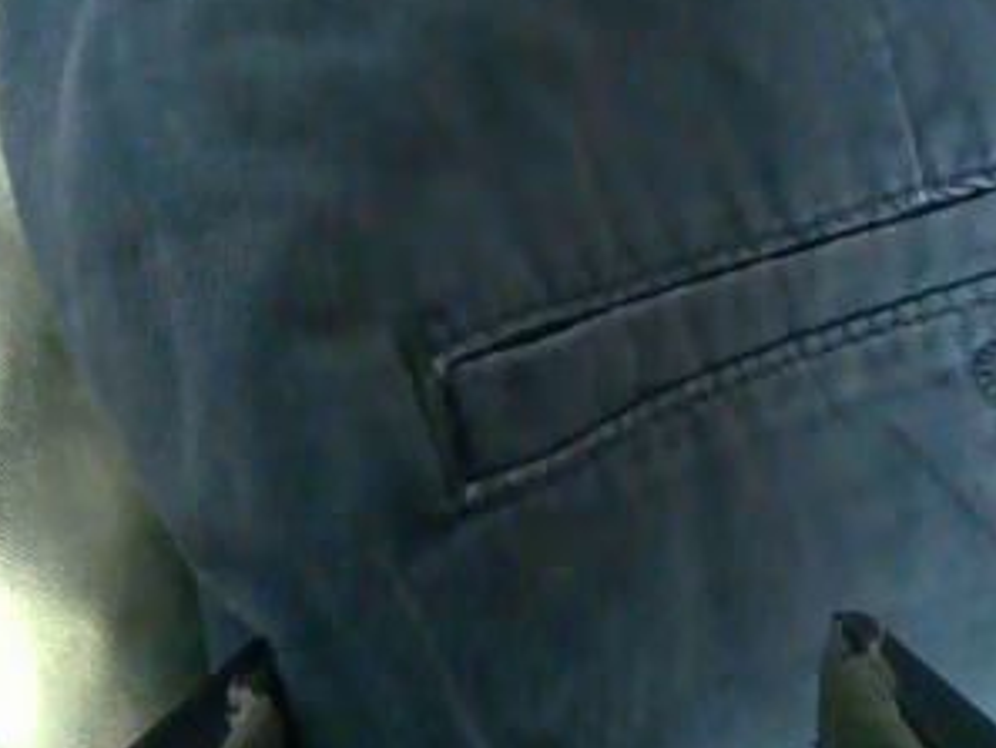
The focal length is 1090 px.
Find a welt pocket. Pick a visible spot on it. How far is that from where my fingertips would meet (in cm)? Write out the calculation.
Where the fingertips would meet: at (561, 707), depth ≈ 9.5 cm
Welt pocket: at (555, 384), depth ≈ 11.0 cm
Forward = object depth − fingertip depth = 11.0 − 9.5 = 1.5 cm
Right of the fingertips ≈ -0.1 cm
Down from the fingertips ≈ -2.7 cm
Straight-line distance = √(forward² + right² + down²) = √(1.5² + (-0.1)² + (-2.7)²) = 3.1 cm
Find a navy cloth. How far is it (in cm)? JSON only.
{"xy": [816, 162], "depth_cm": 12.3}
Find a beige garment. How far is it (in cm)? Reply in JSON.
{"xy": [18, 575], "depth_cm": 10.2}
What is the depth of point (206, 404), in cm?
9.7
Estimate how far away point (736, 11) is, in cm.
12.4
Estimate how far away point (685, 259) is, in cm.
11.7
